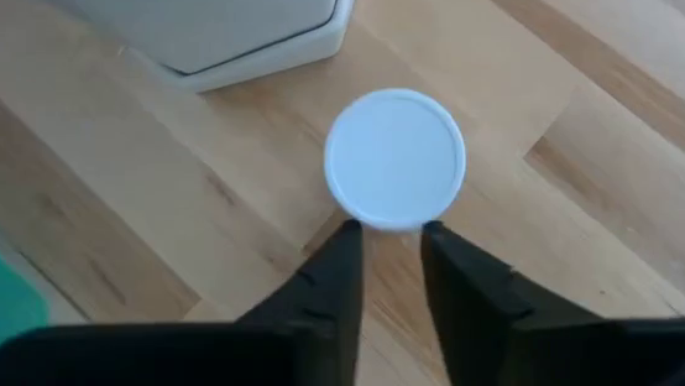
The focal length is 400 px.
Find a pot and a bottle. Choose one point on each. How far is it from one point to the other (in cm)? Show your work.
Pot: pixel (204, 5), depth: about 10.4 cm
Bottle: pixel (397, 156), depth: about 9.7 cm
Gap in the image plane: about 6.3 cm
Depth gap = 10.4 - 9.7 = 0.7 cm
Distance = sqrt(gap in the image plane^2 + depth gap^2) = sqrt(6.3^2 + 0.7^2) = 6.3 cm
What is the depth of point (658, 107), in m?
0.163
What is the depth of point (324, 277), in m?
0.072
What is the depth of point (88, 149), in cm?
18.4
